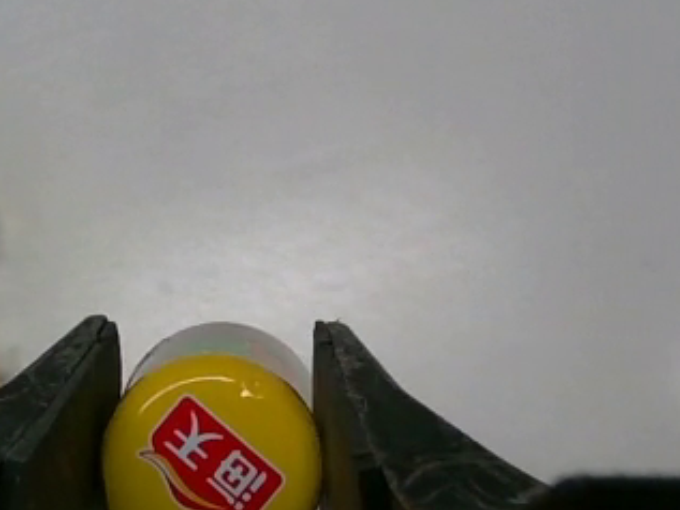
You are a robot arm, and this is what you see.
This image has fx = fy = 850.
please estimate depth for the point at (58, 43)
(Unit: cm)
40.3 centimeters
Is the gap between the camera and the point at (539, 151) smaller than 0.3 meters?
No
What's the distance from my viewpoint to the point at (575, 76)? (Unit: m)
0.406 meters
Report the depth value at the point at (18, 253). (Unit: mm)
382 millimeters
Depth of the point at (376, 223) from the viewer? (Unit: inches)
15.3 inches
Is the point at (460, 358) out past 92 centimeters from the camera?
No
